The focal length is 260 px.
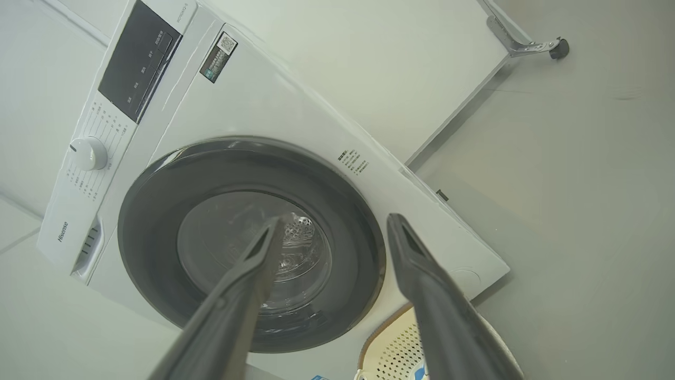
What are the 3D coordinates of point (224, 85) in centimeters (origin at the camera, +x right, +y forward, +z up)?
(-15.9, 36.8, 14.7)

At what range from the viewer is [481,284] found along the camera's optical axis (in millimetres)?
564

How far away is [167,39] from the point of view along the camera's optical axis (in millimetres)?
337

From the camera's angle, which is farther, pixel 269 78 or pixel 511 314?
pixel 511 314

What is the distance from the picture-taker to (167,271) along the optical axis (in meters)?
0.489

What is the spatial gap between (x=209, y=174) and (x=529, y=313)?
636mm

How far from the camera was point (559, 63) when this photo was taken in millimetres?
847

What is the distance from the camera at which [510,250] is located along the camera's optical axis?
23.95 inches

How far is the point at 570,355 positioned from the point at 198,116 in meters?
0.705

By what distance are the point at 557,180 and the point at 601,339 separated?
0.361 meters

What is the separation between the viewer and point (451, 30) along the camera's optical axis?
958 millimetres

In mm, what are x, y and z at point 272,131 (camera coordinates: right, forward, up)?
(-99, 402, 88)

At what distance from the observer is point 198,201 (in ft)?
1.449

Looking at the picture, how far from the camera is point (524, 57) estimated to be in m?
1.026

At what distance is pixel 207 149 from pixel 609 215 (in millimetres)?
729

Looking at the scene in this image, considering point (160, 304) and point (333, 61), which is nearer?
point (160, 304)

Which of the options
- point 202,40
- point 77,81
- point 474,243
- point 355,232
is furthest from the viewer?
point 77,81

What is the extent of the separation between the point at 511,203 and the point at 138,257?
84.8cm

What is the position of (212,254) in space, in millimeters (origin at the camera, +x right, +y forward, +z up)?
(-247, 521, -129)

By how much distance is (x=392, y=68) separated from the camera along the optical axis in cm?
98.6

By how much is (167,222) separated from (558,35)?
1.371m

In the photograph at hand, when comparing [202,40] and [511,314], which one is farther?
[511,314]

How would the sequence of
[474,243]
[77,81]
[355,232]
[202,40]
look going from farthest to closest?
[77,81], [474,243], [355,232], [202,40]
